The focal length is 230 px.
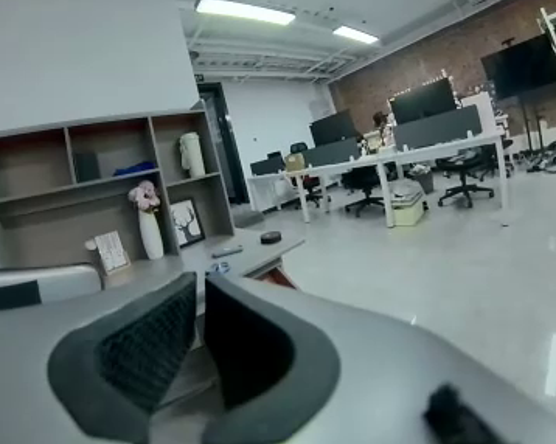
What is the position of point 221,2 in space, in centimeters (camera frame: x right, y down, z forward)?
(-35.1, -185.5, 141.5)

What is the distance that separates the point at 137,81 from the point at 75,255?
776 mm

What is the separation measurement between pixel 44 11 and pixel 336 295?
91.40 inches

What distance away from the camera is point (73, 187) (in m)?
0.552

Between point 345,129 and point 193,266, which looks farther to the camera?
point 345,129

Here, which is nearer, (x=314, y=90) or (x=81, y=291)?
(x=81, y=291)

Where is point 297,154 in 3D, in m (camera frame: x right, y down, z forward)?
(0.288, -0.897, 3.185)

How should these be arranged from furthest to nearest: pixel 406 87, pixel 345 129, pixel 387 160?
pixel 406 87
pixel 345 129
pixel 387 160

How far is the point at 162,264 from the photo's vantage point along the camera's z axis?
75.9 centimetres

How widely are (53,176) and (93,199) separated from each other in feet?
0.586

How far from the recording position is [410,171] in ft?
10.064

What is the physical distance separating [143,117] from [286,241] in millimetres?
676

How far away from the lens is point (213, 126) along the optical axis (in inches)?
159.56

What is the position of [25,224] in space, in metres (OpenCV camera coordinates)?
(-0.856, 0.072, 0.528)

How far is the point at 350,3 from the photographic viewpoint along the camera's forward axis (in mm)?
2549

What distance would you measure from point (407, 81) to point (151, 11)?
191.18 inches

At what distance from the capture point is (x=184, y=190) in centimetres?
95.8

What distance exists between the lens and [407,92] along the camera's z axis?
6.627 feet

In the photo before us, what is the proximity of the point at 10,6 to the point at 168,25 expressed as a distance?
2.597 ft

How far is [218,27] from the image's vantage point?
226.9 centimetres

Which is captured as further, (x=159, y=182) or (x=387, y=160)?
(x=387, y=160)

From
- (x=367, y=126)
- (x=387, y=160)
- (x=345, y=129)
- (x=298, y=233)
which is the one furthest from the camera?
(x=367, y=126)

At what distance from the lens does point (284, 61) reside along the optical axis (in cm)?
394.2
